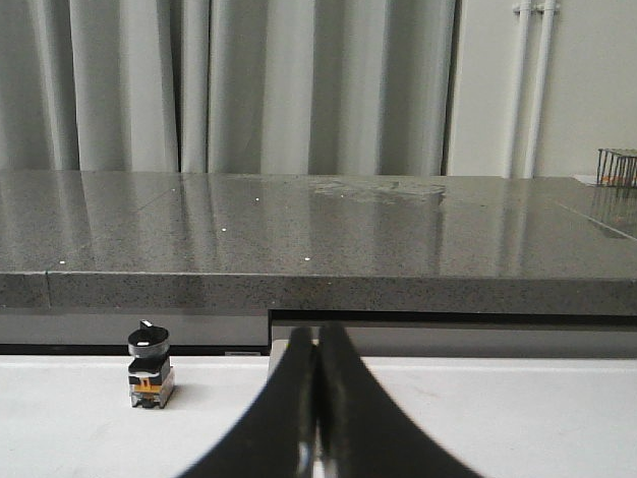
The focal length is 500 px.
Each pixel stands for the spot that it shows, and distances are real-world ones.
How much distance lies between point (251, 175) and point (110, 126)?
0.32 meters

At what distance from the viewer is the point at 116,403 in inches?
18.32

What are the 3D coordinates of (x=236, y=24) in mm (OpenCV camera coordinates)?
(-166, -435, 1011)

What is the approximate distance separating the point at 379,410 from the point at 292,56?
1.05 metres

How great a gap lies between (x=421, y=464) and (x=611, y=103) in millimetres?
1255

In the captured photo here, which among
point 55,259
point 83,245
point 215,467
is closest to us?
point 215,467

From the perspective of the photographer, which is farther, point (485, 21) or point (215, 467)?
point (485, 21)

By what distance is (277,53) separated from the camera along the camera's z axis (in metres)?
1.06

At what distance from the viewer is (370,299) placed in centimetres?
52.8

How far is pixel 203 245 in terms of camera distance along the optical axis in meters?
0.61

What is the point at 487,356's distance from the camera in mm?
565

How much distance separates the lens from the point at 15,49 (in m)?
1.04

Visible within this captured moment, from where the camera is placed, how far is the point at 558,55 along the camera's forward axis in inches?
41.95

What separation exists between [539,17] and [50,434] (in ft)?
3.65

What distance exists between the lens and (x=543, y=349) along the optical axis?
56.5 cm

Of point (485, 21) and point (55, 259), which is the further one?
point (485, 21)

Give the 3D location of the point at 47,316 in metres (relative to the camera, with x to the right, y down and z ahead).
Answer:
(-0.287, 0.082, 0.535)

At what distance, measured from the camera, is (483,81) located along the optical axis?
108.9 centimetres

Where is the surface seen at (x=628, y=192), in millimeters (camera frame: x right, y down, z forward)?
(606, -91, 994)

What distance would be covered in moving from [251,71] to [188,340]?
2.299 ft

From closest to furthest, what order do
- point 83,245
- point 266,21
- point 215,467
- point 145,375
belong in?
1. point 215,467
2. point 145,375
3. point 83,245
4. point 266,21

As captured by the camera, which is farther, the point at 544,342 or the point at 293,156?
the point at 293,156

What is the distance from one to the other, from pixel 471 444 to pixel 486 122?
0.85 meters
